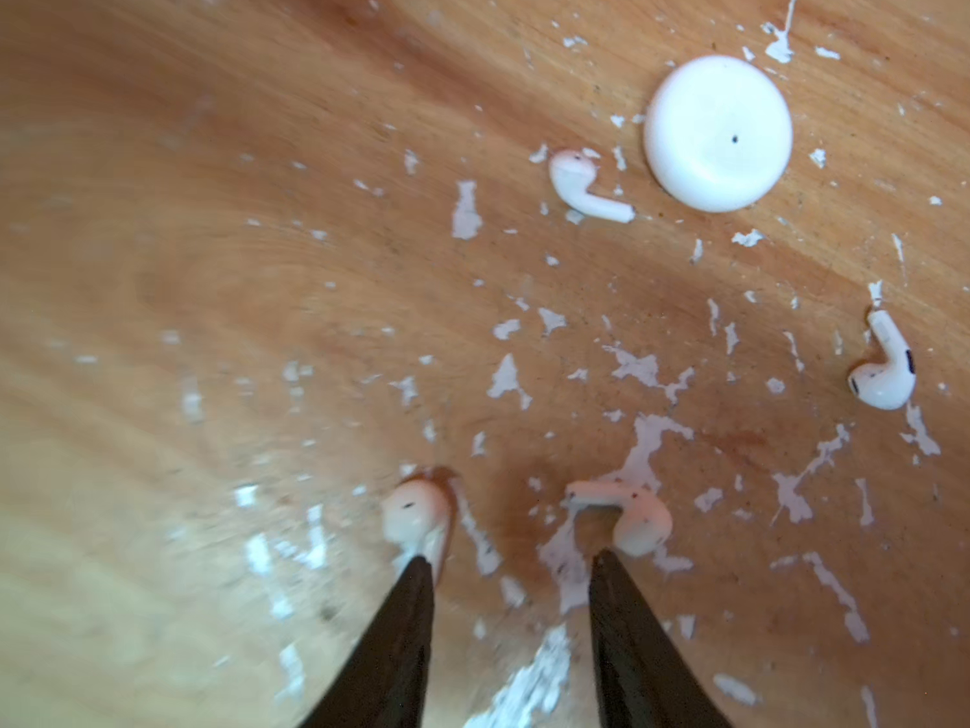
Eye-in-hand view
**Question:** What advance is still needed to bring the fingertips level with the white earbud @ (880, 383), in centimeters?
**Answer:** About 5.9 cm

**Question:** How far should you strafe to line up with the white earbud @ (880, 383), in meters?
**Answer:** Right by 0.124 m

